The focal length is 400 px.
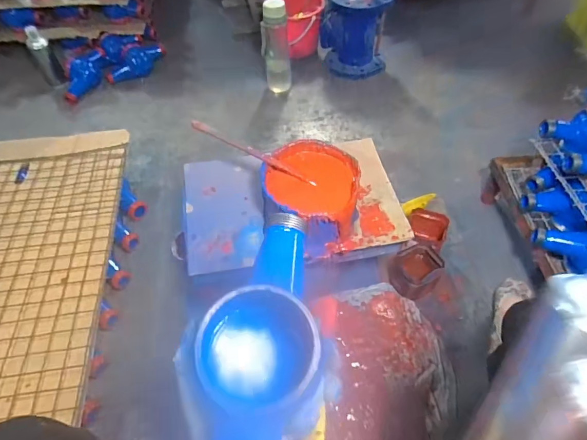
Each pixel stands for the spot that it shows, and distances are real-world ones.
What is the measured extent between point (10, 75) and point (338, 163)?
1.26 m

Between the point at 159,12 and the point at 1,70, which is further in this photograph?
the point at 159,12

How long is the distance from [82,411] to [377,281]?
60.9 cm

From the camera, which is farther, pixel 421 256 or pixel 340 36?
pixel 340 36

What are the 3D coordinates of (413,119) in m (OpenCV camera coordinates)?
(0.367, -0.306, 1.222)

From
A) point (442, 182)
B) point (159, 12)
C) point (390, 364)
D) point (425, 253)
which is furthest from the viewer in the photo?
point (159, 12)

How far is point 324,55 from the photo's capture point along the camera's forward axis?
1394mm

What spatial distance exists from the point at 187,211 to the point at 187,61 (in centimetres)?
88.1

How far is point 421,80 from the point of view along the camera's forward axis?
4.791ft

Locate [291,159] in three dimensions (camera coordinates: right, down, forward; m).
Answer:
(-0.003, -0.105, 0.701)

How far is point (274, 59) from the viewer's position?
1.24 metres

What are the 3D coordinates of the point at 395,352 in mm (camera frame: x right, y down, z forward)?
(200, 258, 782)

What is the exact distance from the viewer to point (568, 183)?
2.645ft

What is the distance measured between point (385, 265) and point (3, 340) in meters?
0.75

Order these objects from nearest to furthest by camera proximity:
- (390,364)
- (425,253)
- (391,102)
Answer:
1. (390,364)
2. (425,253)
3. (391,102)

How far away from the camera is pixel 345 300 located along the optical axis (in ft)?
2.77

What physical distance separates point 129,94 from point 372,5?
814mm

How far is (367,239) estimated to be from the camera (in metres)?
0.68

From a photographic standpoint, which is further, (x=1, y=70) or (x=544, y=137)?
(x=1, y=70)

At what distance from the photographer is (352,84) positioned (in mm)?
1334

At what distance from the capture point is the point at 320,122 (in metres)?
1.25

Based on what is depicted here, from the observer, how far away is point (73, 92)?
4.194 feet

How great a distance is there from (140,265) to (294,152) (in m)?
0.48
